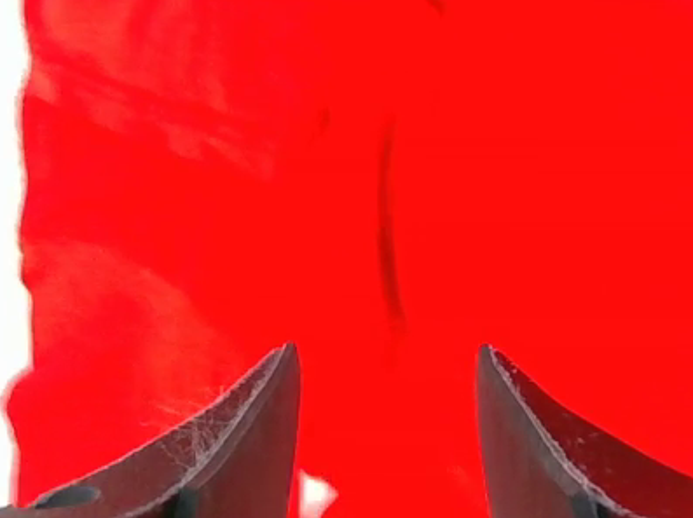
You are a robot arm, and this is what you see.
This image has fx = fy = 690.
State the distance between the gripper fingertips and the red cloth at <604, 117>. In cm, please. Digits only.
13.7
